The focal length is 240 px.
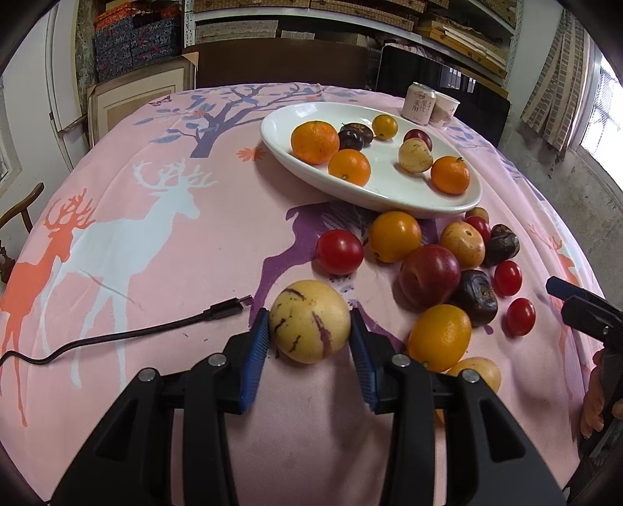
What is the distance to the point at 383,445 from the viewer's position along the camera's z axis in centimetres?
9.1

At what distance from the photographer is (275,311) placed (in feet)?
0.355

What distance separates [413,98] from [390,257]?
443mm

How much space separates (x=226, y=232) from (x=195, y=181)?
0.079m

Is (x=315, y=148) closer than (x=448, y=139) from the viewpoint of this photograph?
Yes

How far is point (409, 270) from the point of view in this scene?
0.138 m

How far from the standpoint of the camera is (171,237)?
160 mm

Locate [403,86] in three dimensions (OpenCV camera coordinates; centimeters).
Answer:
(108.7, -191.0, 204.5)

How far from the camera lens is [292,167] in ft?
0.590

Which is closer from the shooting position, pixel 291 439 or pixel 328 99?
pixel 291 439

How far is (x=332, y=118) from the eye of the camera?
0.304 m

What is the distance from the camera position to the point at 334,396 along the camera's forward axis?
109mm

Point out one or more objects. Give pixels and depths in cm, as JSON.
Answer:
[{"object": "striped yellow melon", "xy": [310, 321], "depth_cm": 10.0}, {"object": "pink deer-print cloth", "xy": [164, 249], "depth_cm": 15.2}]

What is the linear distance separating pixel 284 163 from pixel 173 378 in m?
0.173

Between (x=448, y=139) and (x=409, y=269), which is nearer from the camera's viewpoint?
(x=409, y=269)

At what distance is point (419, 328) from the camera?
116mm

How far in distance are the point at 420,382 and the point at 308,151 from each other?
20.0 cm

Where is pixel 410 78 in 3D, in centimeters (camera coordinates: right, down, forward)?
(115.3, -200.4, 195.5)
